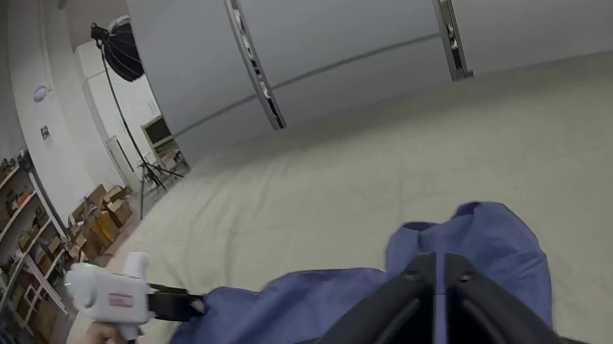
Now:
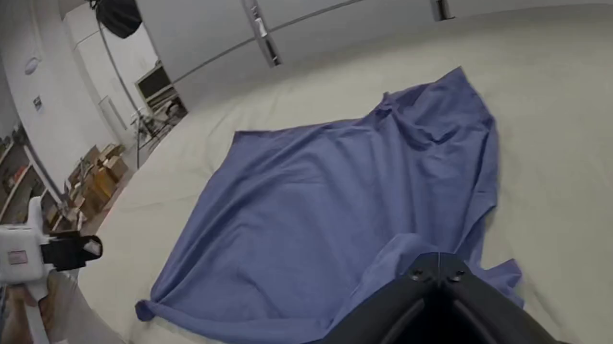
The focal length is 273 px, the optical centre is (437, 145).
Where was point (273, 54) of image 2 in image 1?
[276, 114]
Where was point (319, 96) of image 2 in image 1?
[316, 190]
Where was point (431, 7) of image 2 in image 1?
[446, 62]
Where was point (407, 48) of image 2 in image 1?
[424, 120]
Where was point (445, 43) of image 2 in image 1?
[470, 114]
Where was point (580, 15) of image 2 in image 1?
out of view
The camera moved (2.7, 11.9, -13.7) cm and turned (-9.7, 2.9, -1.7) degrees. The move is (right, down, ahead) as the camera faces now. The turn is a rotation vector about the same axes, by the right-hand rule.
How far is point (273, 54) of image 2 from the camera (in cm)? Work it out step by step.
Same point in image 1: (276, 114)
Lens distortion: too large to triangulate
Depth ≈ 139.3 cm
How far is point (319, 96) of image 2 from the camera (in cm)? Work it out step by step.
Same point in image 1: (316, 190)
Lens distortion: too large to triangulate
Depth ≈ 63.5 cm
